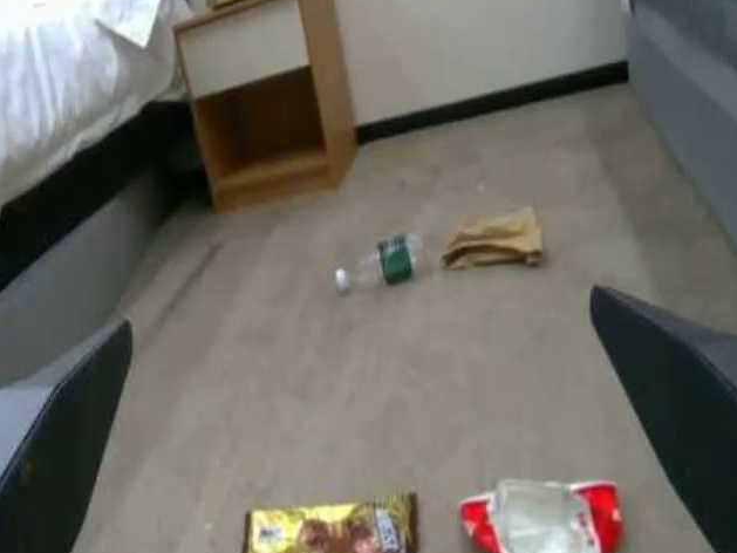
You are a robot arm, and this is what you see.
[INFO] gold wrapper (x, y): [331, 536]
